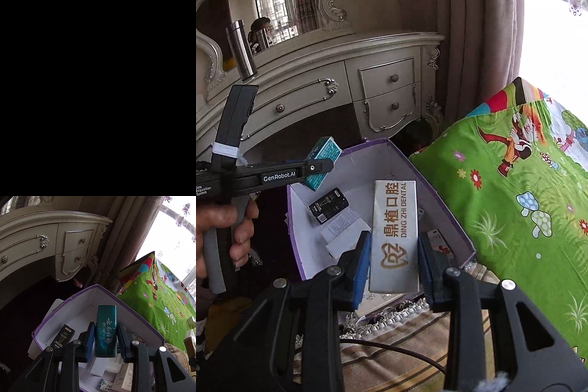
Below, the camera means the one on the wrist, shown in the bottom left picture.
width of the teal box at pixel (106, 330)	23 millimeters
the teal box at pixel (106, 330) to the purple-rimmed cardboard box at pixel (82, 292) straight line	180 millimeters
viewer distance to the purple-rimmed cardboard box at pixel (82, 292)	258 millimeters
